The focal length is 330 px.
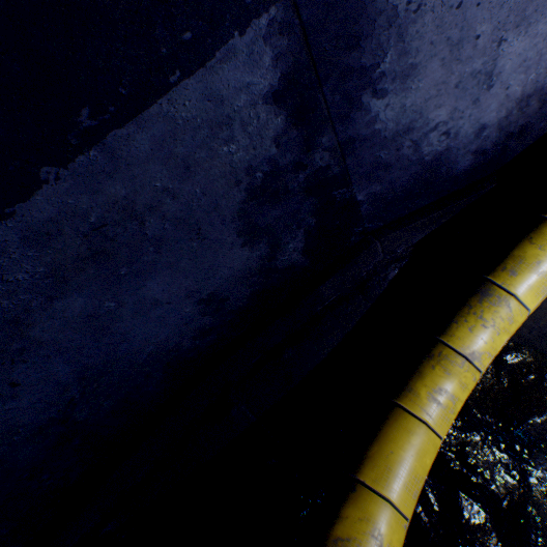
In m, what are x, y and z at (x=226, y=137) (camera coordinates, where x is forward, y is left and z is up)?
(1.41, 0.20, 0.59)

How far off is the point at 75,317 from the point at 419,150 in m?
2.05

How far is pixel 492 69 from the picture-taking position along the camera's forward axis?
5.22ft

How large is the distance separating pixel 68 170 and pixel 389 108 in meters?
1.46

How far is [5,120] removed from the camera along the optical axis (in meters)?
1.04

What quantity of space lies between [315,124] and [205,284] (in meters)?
1.05

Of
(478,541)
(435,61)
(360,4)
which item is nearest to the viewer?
(360,4)

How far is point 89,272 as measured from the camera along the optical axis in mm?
1537

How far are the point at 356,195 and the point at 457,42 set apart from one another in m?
0.89

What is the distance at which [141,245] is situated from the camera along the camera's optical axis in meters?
1.57

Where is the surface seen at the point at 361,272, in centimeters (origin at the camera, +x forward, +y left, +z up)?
(249, -67, 1)

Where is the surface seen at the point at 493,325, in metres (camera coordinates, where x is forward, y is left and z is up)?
(1.84, -1.26, -0.30)

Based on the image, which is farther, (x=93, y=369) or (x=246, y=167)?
(x=93, y=369)

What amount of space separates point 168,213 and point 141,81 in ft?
1.80

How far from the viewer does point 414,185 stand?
6.96 feet

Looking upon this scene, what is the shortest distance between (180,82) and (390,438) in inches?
75.1

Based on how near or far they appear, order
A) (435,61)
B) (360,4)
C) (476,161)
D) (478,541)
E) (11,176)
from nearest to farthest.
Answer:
1. (11,176)
2. (360,4)
3. (435,61)
4. (478,541)
5. (476,161)

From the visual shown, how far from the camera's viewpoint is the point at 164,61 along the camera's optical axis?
113 cm

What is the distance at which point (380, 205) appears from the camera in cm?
219

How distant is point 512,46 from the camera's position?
1.52 meters

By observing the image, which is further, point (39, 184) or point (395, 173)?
point (395, 173)

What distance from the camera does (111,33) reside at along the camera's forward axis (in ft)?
3.32

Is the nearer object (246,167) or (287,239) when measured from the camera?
(246,167)
